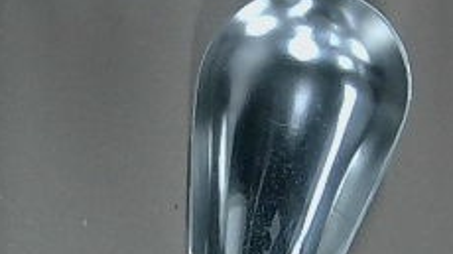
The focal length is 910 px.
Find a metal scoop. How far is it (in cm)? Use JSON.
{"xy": [304, 79], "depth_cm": 42.7}
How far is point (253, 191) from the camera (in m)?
0.436
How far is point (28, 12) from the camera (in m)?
0.455
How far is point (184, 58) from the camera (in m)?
0.456
